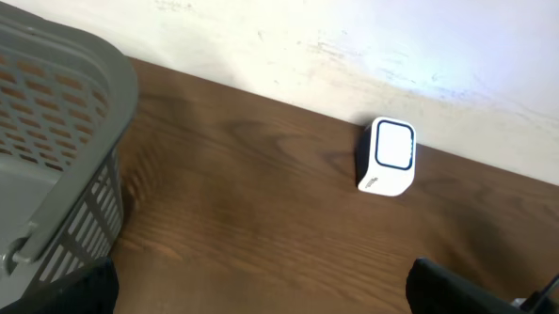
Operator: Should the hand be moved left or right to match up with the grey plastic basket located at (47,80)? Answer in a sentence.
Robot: Horizontally, the grey plastic basket is offset from the gripper to the left.
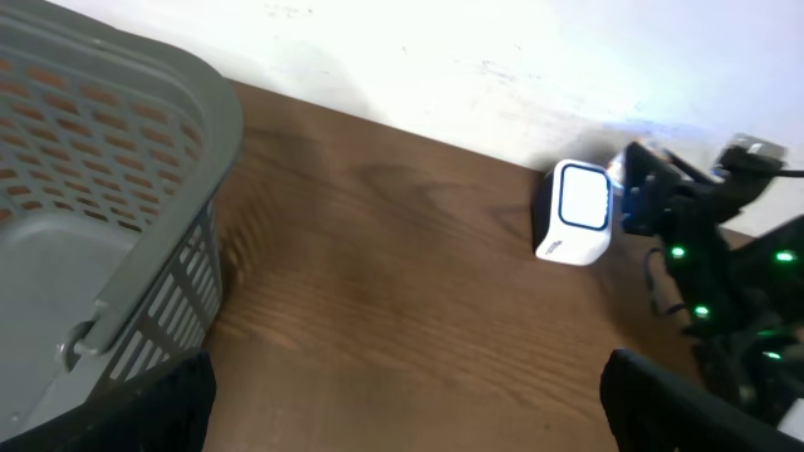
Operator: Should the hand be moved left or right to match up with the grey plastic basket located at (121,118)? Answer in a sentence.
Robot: Horizontally, the grey plastic basket is offset from the gripper to the left.
